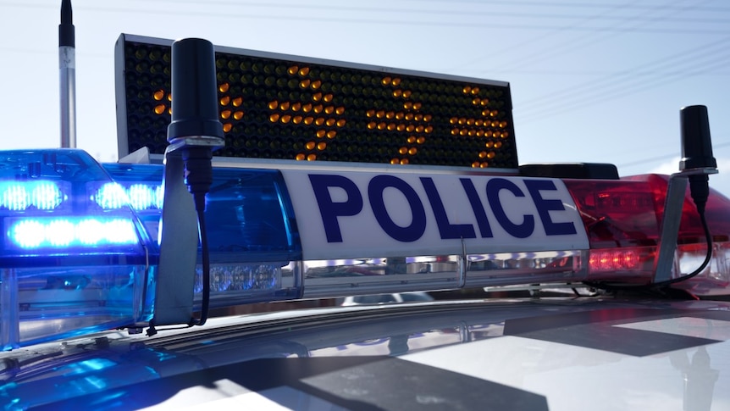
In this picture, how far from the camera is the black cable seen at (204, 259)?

1.27 m

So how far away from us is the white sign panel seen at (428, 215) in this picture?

1.55 m

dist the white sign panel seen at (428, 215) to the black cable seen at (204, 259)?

0.40 m

